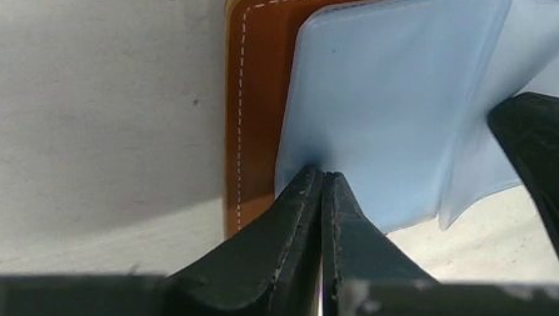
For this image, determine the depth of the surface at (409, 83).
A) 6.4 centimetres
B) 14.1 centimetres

B

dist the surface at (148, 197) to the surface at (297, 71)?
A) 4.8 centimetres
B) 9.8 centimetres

A

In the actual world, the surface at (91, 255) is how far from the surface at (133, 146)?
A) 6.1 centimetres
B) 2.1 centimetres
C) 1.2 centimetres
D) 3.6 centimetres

D

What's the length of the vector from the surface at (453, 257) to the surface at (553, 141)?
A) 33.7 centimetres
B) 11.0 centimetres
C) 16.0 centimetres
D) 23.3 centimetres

B

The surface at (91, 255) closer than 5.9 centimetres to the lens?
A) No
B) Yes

A

